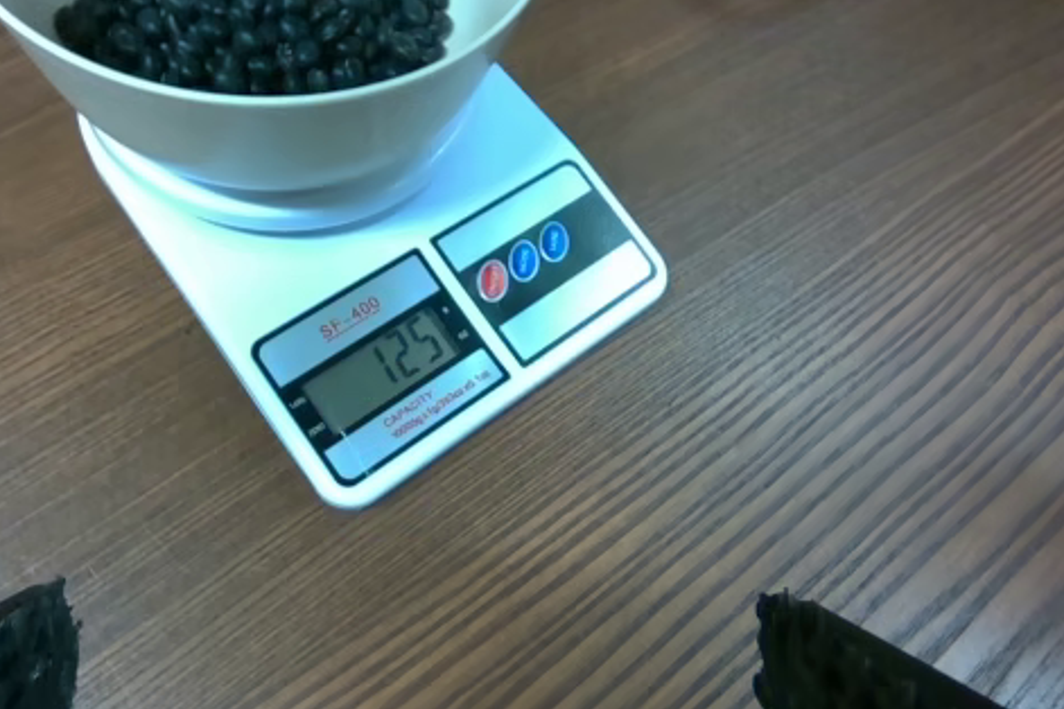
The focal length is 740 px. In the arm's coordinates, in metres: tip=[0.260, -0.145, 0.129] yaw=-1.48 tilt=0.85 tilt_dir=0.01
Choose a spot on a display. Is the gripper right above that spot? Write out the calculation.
Display: at (394, 362)
Going straight down, the gripper lands at: (385, 656)
Offset right in the picture ~ -0.001 m
Offset up in the picture ~ 0.090 m
Picture right, in the arm's axes = (cos(yaw), sin(yaw)) = (cos(-1.48), sin(-1.48)) = (0.091, -0.996)
Picture up, in the arm's axes = (-sin(yaw), cos(yaw)) = (0.996, 0.091)
Move = offset right * picture right + offset up * picture up = -0.001 * (0.091, -0.996) + 0.090 * (0.996, 0.091) = (0.090, 0.009) m
New position = tip + move = (0.260, -0.145) + (0.090, 0.009) = (0.350, -0.136) m
Distance to move = sqrt(0.090**2 + 0.009**2) = 0.090 m
Lined up (within 0.02 m)? 0.090 >= 0.02, so no
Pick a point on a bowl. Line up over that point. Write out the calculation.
Bowl: at (344, 136)
Going straight down, the gripper lands at: (385, 656)
Offset right in the picture ~ -0.019 m
Offset up in the picture ~ 0.123 m
Picture right, in the arm's axes = (cos(yaw), sin(yaw)) = (cos(-1.48), sin(-1.48)) = (0.091, -0.996)
Picture up, in the arm's axes = (-sin(yaw), cos(yaw)) = (0.996, 0.091)
Move = offset right * picture right + offset up * picture up = -0.019 * (0.091, -0.996) + 0.123 * (0.996, 0.091) = (0.121, 0.030) m
New position = tip + move = (0.260, -0.145) + (0.121, 0.030) = (0.381, -0.115) m
Distance to move = sqrt(0.121**2 + 0.030**2) = 0.125 m
Lined up to begin with (within 0.02 m)? 0.125 >= 0.02, so no
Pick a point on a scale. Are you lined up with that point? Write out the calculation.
Scale: at (394, 317)
Going straight down, the gripper lands at: (385, 656)
Offset right in the picture ~ -0.001 m
Offset up in the picture ~ 0.106 m
Picture right, in the arm's axes = (cos(yaw), sin(yaw)) = (cos(-1.48), sin(-1.48)) = (0.091, -0.996)
Picture up, in the arm's axes = (-sin(yaw), cos(yaw)) = (0.996, 0.091)
Move = offset right * picture right + offset up * picture up = -0.001 * (0.091, -0.996) + 0.106 * (0.996, 0.091) = (0.105, 0.011) m
New position = tip + move = (0.260, -0.145) + (0.105, 0.011) = (0.365, -0.134) m
Distance to move = sqrt(0.105**2 + 0.011**2) = 0.106 m
Lined up (within 0.02 m)? 0.106 >= 0.02, so no
